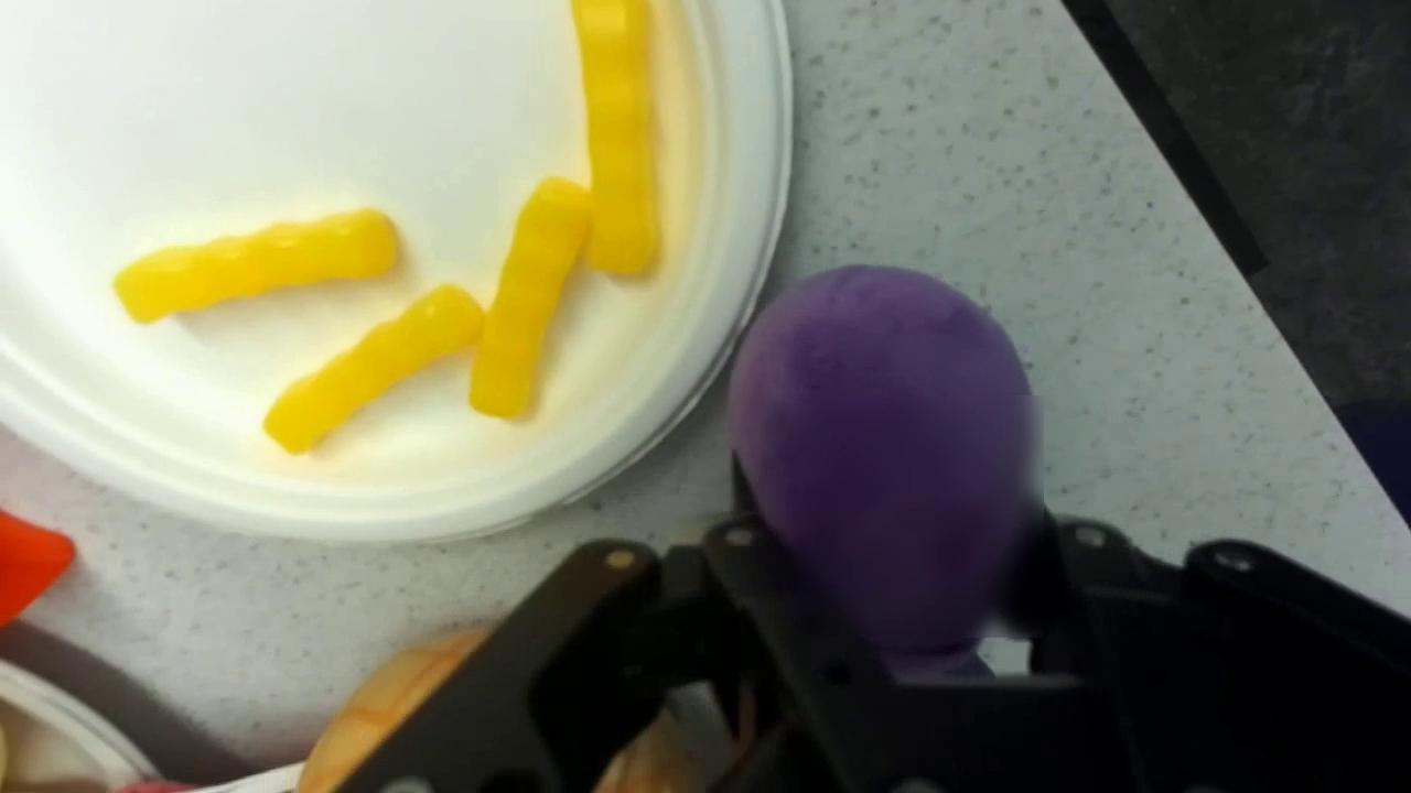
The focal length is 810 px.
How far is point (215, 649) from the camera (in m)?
0.220
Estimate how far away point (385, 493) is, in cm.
17.7
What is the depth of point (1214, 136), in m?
1.026
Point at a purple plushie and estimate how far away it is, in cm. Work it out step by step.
Position in the image: (881, 397)
Opposite edges: (744, 480), (1037, 465)
Size in the image = sqrt((1037 - 744)^2 + (480 - 465)^2) = 293 px
Physical size ≈ 5.3 cm
Depth = focal length * physical size / size in the image = 810 * 5.3 / 293 = 14.7 cm
